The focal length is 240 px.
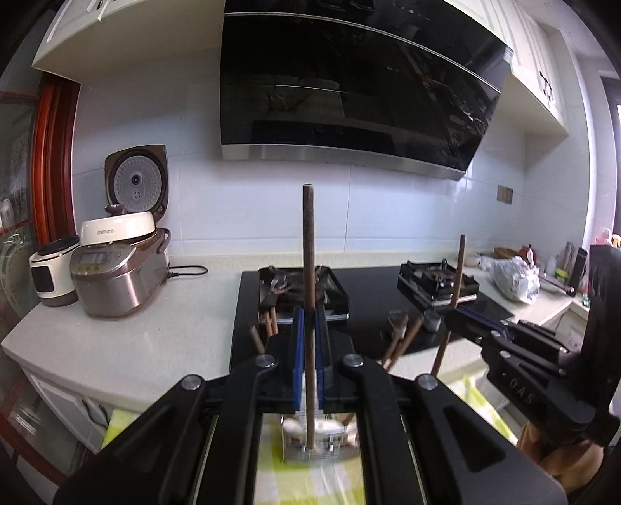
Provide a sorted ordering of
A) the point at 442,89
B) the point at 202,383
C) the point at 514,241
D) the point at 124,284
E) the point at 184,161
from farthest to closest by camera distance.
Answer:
the point at 514,241, the point at 184,161, the point at 442,89, the point at 124,284, the point at 202,383

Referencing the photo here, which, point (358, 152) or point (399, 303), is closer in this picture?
point (399, 303)

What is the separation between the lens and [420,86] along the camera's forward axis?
518 millimetres

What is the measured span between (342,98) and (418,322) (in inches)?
22.84

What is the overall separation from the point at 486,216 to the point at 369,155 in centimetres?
82.5

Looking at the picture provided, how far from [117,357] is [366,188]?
0.919 meters

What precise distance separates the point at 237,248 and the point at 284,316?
1.329 feet

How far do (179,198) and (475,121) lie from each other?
1090 millimetres

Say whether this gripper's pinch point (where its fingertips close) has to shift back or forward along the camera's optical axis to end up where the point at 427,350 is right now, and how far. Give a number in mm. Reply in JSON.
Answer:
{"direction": "forward", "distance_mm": 309}

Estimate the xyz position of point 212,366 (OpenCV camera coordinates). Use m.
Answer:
(-0.179, 0.204, 0.385)

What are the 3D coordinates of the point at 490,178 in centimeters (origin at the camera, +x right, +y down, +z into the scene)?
(95.5, -40.6, 94.7)

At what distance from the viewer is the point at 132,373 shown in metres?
0.318

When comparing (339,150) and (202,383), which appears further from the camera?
(339,150)

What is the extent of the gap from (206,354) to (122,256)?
29.7cm

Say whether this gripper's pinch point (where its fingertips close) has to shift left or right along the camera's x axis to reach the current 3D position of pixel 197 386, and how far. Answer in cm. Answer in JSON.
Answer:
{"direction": "left", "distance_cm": 3.7}

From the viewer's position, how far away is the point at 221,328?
0.498 metres

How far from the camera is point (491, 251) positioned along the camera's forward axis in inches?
41.48

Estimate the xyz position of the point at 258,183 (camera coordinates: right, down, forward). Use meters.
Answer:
(-0.173, -0.245, 0.774)

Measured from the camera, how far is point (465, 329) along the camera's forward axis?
14.7 cm

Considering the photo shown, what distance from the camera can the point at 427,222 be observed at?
951mm

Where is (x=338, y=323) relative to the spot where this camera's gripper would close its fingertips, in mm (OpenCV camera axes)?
(68, 122, 405)

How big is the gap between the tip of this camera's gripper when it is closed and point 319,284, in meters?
0.461

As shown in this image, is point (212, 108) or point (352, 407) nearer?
point (352, 407)

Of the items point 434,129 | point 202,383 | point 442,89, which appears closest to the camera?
point 202,383

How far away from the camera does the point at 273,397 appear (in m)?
0.067

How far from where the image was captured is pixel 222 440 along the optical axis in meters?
0.045

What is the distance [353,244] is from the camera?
91.8cm
